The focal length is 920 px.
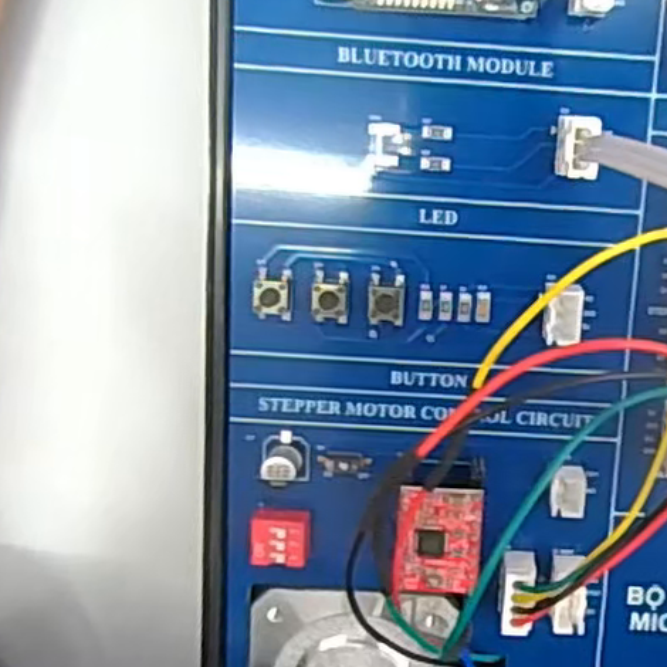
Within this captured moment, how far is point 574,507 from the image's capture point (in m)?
0.17

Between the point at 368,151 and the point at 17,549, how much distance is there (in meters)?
0.14

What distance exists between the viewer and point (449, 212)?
0.17 metres

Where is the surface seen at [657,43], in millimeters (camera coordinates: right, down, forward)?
(57, -51, 154)

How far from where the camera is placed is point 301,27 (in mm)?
163

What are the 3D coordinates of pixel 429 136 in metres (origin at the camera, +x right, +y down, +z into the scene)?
(0.018, -0.035, 0.165)

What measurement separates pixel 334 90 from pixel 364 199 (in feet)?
0.07

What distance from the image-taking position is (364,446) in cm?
18.1

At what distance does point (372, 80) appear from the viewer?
0.538 feet

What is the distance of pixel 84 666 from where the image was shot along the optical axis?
0.792 feet

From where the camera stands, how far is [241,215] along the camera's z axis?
6.80 inches

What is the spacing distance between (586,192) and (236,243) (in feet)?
0.21

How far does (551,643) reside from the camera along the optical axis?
18.3 centimetres

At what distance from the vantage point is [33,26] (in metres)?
0.21

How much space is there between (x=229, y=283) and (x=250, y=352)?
14 millimetres

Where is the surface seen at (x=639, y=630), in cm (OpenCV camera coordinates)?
(6.2, 6.0, 18.0)
